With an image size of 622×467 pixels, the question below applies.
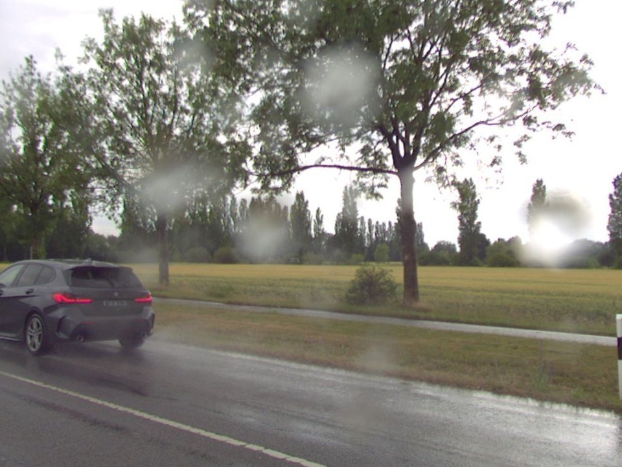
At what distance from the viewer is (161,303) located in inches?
349

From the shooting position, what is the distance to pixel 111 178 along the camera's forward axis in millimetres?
26588

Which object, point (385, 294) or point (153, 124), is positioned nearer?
point (385, 294)

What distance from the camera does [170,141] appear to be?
28774 millimetres

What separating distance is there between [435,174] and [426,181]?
0.53 meters

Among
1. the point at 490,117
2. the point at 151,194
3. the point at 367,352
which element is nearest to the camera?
the point at 367,352

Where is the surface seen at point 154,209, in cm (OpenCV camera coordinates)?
(-689, -101, 2862)

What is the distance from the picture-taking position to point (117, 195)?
29.4m

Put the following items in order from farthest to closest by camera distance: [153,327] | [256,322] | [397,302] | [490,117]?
[397,302], [490,117], [256,322], [153,327]

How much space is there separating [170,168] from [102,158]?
2834mm

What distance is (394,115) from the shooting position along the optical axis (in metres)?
14.1

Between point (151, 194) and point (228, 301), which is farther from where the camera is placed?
point (151, 194)

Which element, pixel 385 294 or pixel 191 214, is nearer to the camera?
pixel 385 294

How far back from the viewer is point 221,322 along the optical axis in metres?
15.9

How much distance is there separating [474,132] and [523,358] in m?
12.4

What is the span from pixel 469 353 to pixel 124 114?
855 inches

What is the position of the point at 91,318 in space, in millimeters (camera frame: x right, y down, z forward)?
(-2839, 1070, 8398)

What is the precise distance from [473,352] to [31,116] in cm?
3116

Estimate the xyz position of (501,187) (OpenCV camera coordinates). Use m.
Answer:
(6.56, -1.53, 22.20)

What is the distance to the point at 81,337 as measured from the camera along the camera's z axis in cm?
862

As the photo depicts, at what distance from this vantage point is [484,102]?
66.7 feet

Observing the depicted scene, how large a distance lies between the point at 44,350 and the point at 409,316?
11094mm

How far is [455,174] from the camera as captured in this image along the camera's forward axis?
22.3m
